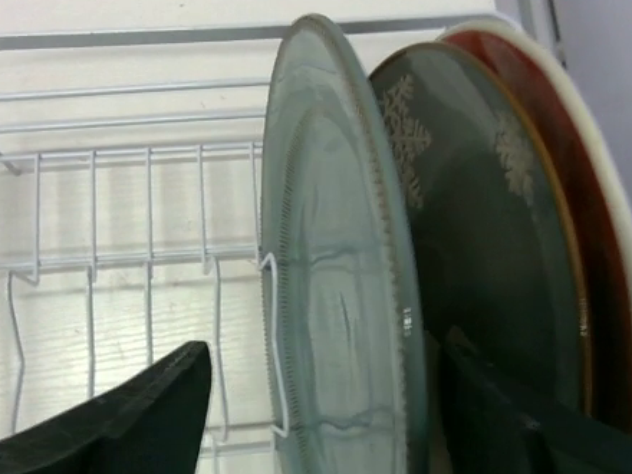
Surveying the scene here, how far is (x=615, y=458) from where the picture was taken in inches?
2.69

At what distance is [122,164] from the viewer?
345mm

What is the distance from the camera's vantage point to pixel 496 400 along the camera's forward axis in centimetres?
9.7

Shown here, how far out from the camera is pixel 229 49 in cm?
36.4

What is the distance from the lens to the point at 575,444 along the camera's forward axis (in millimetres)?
76

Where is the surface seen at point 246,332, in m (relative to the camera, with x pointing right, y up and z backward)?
(-0.040, -0.056, -0.328)

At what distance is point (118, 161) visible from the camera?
1.132 feet

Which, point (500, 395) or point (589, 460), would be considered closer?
point (589, 460)

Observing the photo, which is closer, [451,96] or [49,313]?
[451,96]

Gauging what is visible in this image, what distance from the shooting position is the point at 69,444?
79 mm

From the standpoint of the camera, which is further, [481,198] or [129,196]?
[129,196]

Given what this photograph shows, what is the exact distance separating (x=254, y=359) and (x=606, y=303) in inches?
9.14

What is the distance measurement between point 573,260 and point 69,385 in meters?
0.285

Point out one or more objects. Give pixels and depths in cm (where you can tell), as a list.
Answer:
- dish rack (98, 206): 33.9 cm
- grey-green round plate (333, 306)

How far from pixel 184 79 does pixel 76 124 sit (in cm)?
7.0

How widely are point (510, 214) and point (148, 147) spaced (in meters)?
0.256

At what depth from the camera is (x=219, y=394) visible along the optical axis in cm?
31.9

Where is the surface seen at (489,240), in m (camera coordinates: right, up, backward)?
(0.048, -0.001, -0.156)
